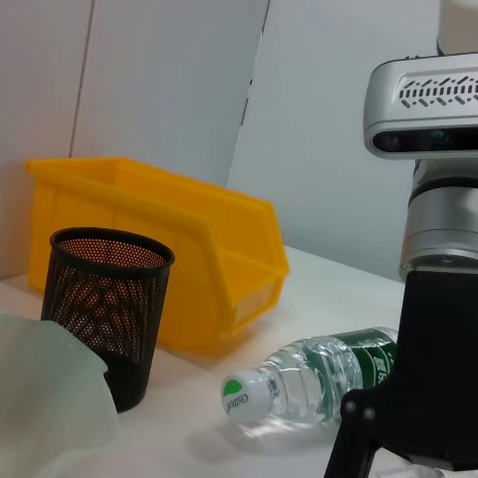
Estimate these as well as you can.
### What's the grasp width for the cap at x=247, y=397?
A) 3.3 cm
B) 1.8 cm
A

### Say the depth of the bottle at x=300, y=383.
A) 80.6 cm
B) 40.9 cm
B

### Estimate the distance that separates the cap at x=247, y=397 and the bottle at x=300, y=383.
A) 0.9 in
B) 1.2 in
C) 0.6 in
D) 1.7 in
D

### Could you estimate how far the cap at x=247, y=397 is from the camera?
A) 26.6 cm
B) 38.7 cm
B

